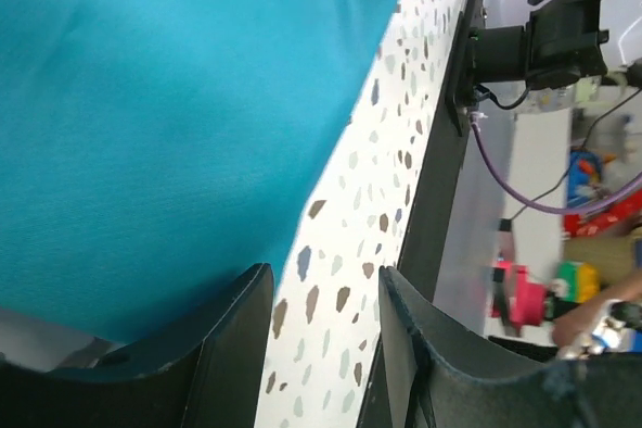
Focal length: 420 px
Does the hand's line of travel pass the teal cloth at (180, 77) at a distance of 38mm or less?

nope

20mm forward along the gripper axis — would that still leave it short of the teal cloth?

yep

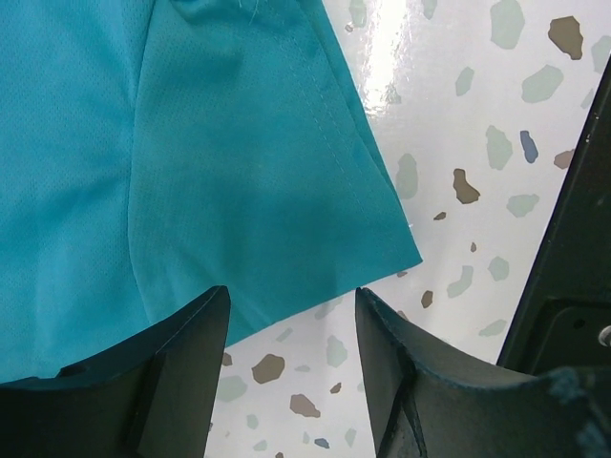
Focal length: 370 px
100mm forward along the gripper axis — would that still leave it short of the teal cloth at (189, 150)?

nope

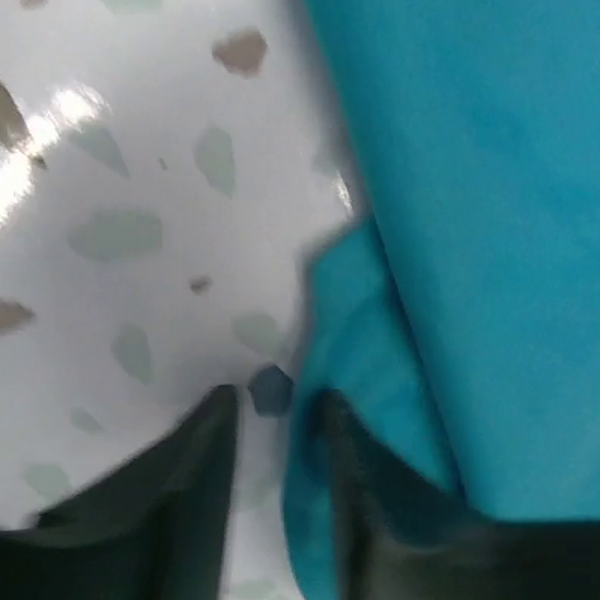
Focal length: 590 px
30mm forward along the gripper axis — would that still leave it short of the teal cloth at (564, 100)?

yep

